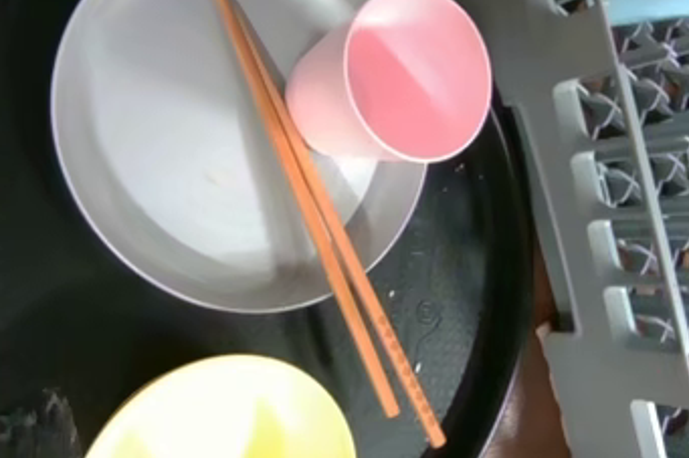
- Work out how far the wooden chopstick at (257,69) is from the camera's viewpoint.
- 32.3 centimetres
- Sideways, where's the plate at (176,180) compared to the fingertips?
- Left 10.5 centimetres
- Looking at the image, how far left or right of the fingertips is the wooden chopstick at (257,69)?
- Left 7.0 centimetres
- What's the remaining forward stroke to the plate at (176,180)?
- 20.8 centimetres
